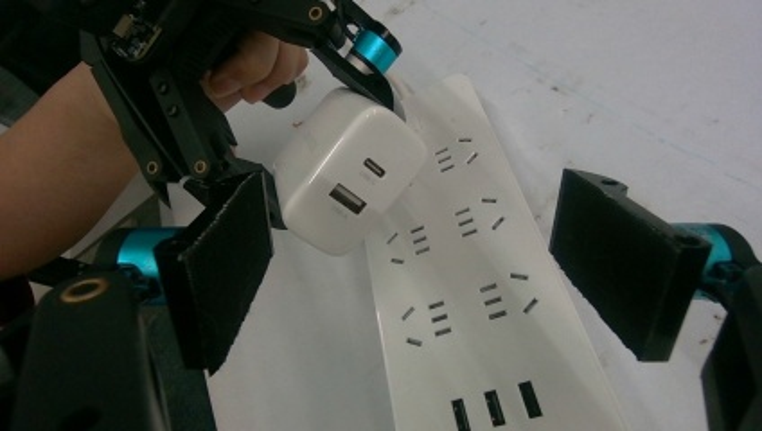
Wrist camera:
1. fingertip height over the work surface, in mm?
~107 mm.
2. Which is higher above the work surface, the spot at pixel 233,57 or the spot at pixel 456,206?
The spot at pixel 233,57.
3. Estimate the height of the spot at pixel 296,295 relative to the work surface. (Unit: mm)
~0 mm.
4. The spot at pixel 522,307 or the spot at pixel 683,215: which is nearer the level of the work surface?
The spot at pixel 683,215.
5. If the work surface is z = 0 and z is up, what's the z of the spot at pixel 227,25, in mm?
~137 mm.
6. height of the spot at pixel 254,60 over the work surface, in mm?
~115 mm.
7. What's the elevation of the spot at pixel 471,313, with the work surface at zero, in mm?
~29 mm.
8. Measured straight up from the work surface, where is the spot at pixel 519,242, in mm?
~29 mm.
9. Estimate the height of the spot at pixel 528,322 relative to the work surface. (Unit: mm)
~29 mm.
